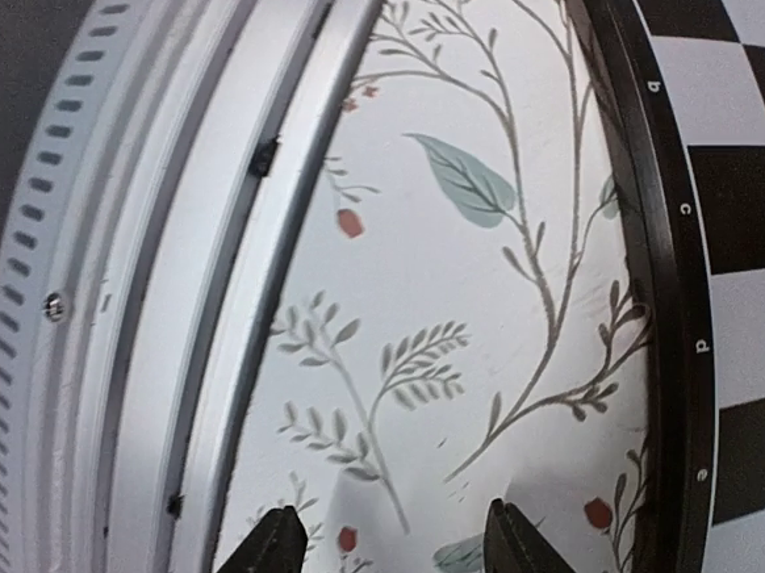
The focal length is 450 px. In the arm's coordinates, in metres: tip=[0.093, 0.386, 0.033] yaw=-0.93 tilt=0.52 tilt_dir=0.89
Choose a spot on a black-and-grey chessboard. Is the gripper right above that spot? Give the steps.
Black-and-grey chessboard: at (726, 41)
Where the gripper would land: (400, 497)
Gap right in the image ≈ 0.099 m
Gap up in the image ≈ 0.121 m
Image right, in the arm's axes = (cos(yaw), sin(yaw)) = (cos(-0.93), sin(-0.93)) = (0.598, -0.802)
Image up, in the arm's axes = (-sin(yaw), cos(yaw)) = (0.802, 0.598)
Move = gap right * image right + gap up * image up = 0.099 * (0.598, -0.802) + 0.121 * (0.802, 0.598) = (0.156, -0.007) m
Goal = tip + move = (0.093, 0.386) + (0.156, -0.007) = (0.249, 0.379) m
Distance to move = sqrt(0.156^2 + (-0.007)^2) = 0.156 m
Lined up (within 0.02 m)? 0.156 >= 0.02, so no
